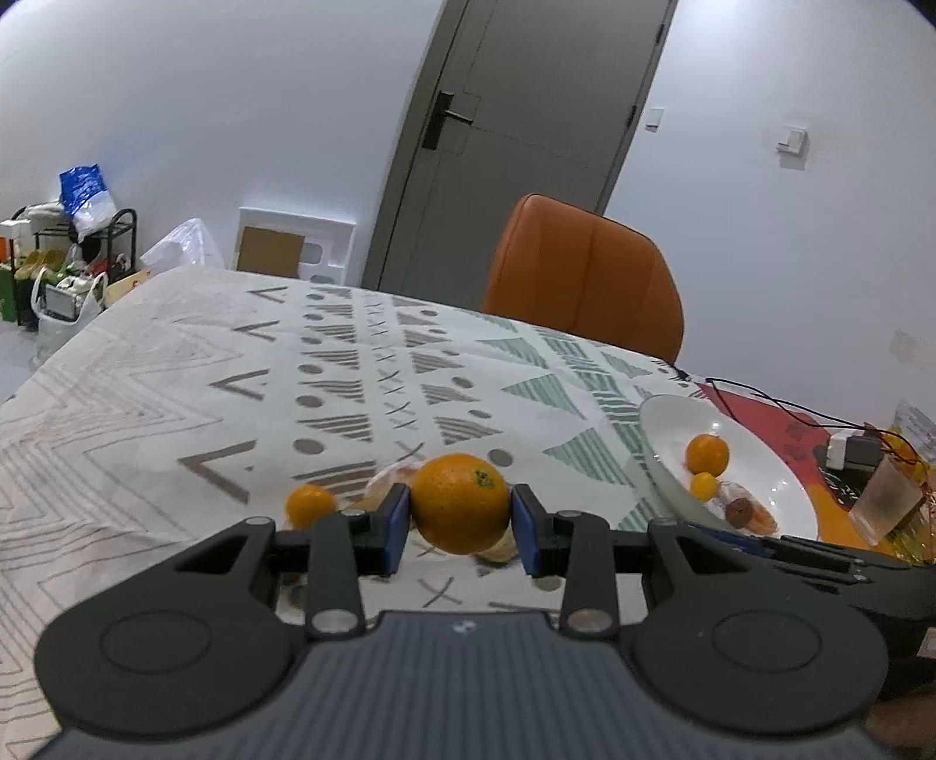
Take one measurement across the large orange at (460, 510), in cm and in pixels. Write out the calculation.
True size ≈ 3.3 cm
Edge pixels: (460, 453), (460, 553)
Apparent size = 553 − 453 = 100 px
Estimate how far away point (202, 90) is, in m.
1.095
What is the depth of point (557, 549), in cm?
9.9
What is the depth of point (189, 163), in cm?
123.8
